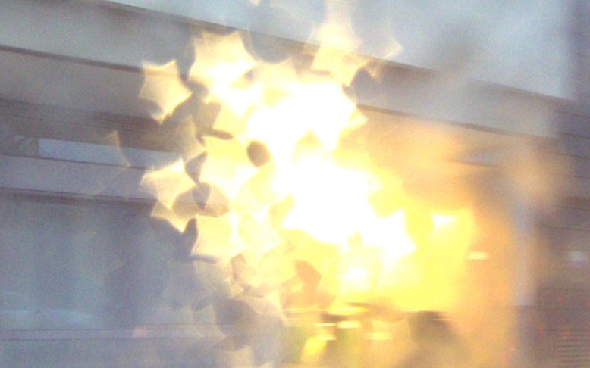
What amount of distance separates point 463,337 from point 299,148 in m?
3.99

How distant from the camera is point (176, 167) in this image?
7884 millimetres

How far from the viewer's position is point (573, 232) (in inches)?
477

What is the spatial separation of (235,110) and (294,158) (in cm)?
308

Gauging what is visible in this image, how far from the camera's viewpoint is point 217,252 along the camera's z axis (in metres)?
8.71

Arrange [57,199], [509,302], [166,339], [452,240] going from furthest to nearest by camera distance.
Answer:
1. [452,240]
2. [509,302]
3. [166,339]
4. [57,199]

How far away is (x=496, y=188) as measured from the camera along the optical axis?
1136cm

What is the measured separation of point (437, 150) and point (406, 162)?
1136 mm

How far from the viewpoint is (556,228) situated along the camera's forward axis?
1177 cm

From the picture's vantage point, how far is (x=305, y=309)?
1409cm

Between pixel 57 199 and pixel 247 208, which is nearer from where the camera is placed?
pixel 57 199

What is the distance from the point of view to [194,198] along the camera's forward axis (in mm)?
7956

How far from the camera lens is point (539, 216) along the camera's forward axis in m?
11.3

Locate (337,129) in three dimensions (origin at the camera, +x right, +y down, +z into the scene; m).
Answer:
(0.48, -0.60, 9.05)

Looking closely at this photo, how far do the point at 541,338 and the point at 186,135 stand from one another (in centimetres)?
620

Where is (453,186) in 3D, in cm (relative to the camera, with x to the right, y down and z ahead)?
(243, 6, 1211)

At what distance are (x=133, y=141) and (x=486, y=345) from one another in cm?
623

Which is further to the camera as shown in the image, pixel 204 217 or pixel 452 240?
pixel 452 240

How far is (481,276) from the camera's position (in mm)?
11443

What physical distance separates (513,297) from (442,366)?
1.59 m

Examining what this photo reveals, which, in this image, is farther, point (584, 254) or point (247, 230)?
point (584, 254)

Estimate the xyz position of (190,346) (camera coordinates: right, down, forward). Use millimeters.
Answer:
(-1179, 1764, 8286)

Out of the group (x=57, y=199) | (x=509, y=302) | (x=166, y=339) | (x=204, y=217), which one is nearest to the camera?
(x=57, y=199)
